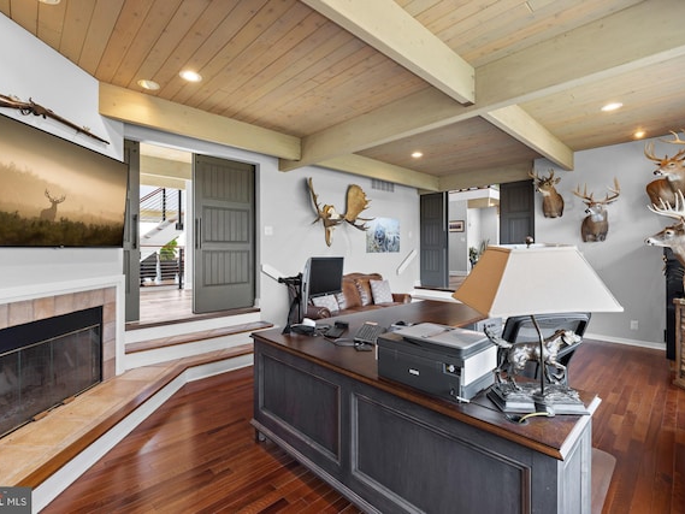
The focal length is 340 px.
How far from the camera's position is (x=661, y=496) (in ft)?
6.20

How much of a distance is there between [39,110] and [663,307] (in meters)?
6.68

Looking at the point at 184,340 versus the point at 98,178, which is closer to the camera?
the point at 98,178

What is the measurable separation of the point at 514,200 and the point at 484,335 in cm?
512

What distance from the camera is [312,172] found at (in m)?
5.16

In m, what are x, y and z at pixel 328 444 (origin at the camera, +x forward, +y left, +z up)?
(1.85, 0.08, -1.03)

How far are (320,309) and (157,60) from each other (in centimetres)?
305

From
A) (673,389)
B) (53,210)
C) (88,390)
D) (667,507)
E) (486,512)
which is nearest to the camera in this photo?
(486,512)

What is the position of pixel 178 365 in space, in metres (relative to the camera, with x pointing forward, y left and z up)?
(3.29, 1.61, -1.07)

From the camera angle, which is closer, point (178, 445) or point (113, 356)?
point (178, 445)

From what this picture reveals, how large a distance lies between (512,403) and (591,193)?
15.7 feet

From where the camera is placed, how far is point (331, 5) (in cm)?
167

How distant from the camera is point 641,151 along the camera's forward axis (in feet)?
14.7

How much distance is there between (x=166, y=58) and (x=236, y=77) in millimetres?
524

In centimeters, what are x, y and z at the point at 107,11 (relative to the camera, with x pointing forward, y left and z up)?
(198, 140, 146)

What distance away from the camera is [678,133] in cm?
421

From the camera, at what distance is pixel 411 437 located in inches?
57.7

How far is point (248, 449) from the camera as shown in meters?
2.28

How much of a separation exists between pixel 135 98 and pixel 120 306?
1.89 m

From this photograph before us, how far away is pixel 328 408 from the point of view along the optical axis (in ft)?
6.03

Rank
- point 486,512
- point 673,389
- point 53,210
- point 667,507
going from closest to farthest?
1. point 486,512
2. point 667,507
3. point 53,210
4. point 673,389

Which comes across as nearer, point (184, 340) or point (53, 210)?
point (53, 210)

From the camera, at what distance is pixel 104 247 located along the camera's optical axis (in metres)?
2.76
